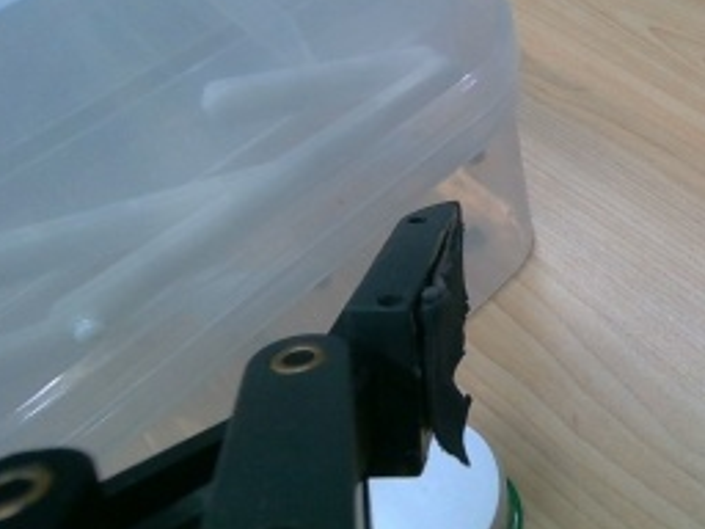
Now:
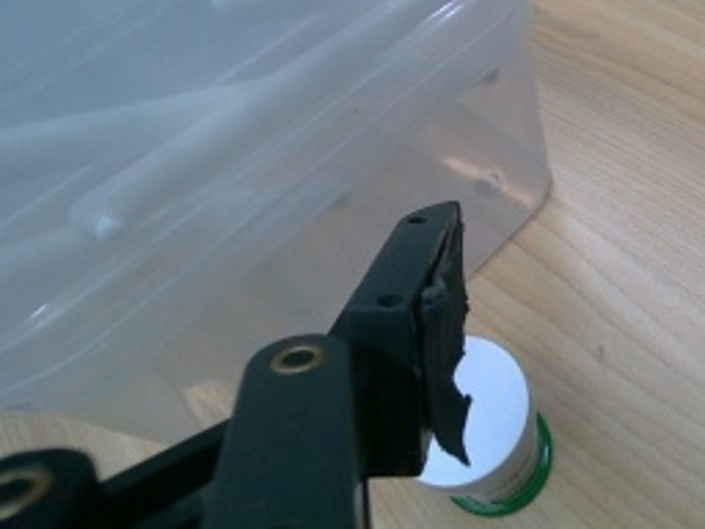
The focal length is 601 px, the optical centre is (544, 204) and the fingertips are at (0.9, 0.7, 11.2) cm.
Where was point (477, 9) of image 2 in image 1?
[468, 97]
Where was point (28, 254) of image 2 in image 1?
[5, 356]
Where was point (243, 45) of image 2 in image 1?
[233, 142]
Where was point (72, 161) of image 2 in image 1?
[56, 264]
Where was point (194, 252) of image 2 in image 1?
[176, 344]
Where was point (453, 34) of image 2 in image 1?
[444, 121]
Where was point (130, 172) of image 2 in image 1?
[115, 271]
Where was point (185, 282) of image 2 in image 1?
[166, 374]
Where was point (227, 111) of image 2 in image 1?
[217, 205]
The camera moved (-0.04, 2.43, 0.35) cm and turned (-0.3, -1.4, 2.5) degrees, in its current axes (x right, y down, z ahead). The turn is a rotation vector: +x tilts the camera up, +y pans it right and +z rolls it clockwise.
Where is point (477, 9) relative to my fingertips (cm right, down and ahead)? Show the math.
Match in image 1: (468, 97)
Lens distortion: small
With the camera's turn undone = (468, 97) rotated by (0.3, 1.4, -2.5) degrees = (478, 97)
Disparity in y = 97 − 9 = 88 px
Pixels from centre = 97 − 204 = -107 px
Depth = (focal length × move down − pixels from centre × move ahead) / disparity = (601 × 2.43 − (-107) × 0.35) / 88 = (1460.43 − (-37.45)) / 88 = 1497.88 / 88 = 17.0 cm
Right of the camera = (x − centre x) × depth / focal length = (477 − 544) × 17.0 / 601 = -1.9 cm
Down from the camera = (y − centre y) × depth / focal length = (9 − 204) × 17.0 / 601 = -5.5 cm
Offset = (right, down, depth) − fingertips = (-1.9, -5.5, 17.0) − (0.9, 0.7, 11.2) = (-2.8, -6.2, 5.8) cm
Between the fingers? no
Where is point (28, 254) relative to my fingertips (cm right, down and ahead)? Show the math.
Match in image 1: (5, 356)
Lens distortion: small
With the camera's turn undone = (5, 356) rotated by (0.3, 1.4, -2.5) degrees = (38, 372)
Disparity in y = 372 − 254 = 118 px
Pixels from centre = 372 − 204 = 168 px
Depth = (focal length × move down − pixels from centre × move ahead) / disparity = (601 × 2.43 − 168 × 0.35) / 118 = (1460.43 − 58.8) / 118 = 1401.63 / 118 = 11.9 cm
Right of the camera = (x − centre x) × depth / focal length = (28 − 544) × 11.9 / 601 = -10.2 cm
Down from the camera = (y − centre y) × depth / focal length = (254 − 204) × 11.9 / 601 = 1.0 cm
Offset = (right, down, depth) − fingertips = (-10.2, 1.0, 11.9) − (0.9, 0.7, 11.2) = (-11.1, 0.3, 0.7) cm
Between the fingers? no
